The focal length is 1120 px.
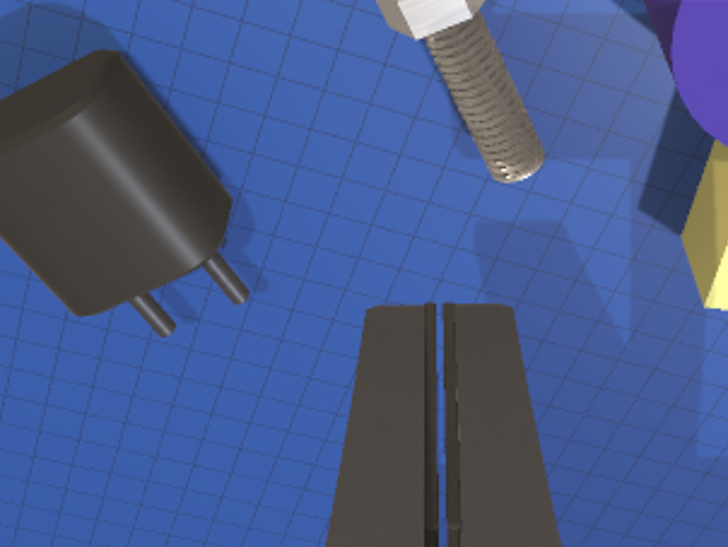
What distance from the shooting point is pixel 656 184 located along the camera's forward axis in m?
0.24

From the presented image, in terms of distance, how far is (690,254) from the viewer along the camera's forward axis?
0.779 ft

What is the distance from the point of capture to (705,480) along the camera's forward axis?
0.29 m

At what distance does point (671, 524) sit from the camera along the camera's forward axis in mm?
306

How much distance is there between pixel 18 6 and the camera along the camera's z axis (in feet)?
0.70

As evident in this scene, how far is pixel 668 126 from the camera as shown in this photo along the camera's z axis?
0.744 ft

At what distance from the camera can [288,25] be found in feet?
0.71

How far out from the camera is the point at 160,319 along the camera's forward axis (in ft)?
0.80

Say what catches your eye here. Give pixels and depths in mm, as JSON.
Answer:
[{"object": "charger", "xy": [95, 189], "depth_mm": 210}, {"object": "bolt", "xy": [461, 44], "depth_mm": 201}]
